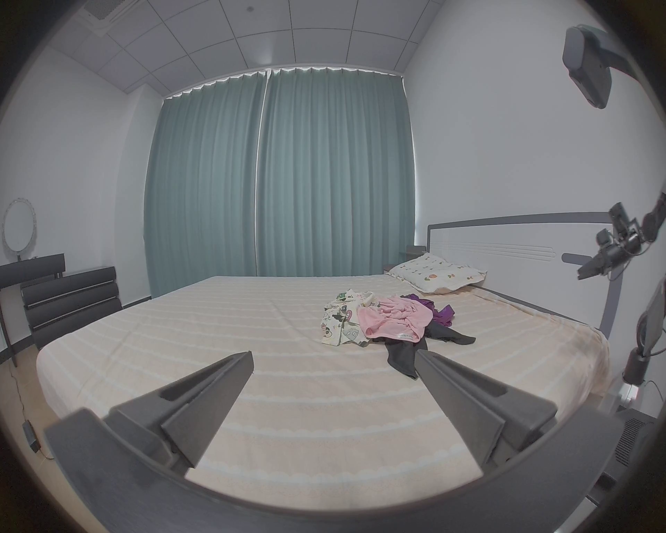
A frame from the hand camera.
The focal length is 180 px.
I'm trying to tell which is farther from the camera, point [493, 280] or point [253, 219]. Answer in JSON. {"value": "point [253, 219]"}
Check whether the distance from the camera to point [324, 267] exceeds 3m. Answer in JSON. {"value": false}
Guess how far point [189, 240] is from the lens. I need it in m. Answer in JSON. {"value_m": 1.74}
